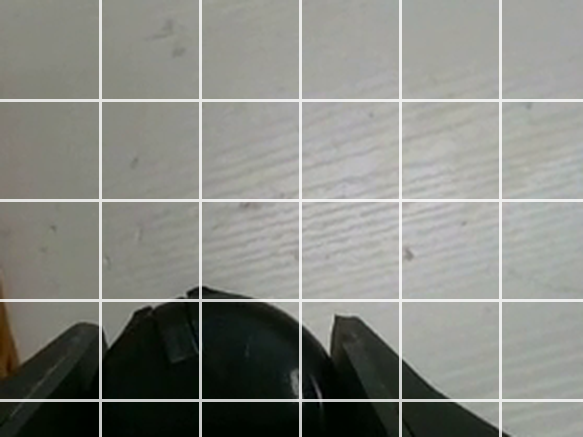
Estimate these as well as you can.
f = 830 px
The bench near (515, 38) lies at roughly 25 cm from the camera.
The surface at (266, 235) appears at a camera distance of 24 cm.
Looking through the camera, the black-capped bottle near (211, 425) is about 12 cm away.
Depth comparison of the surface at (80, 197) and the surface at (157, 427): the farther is the surface at (80, 197).
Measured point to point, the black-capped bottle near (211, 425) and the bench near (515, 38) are 17 cm apart.
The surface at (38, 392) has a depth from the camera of 10 cm.
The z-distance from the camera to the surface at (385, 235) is 24 cm.
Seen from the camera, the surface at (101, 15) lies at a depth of 25 cm.
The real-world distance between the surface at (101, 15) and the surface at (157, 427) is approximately 16 cm.
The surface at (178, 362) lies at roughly 13 cm from the camera.
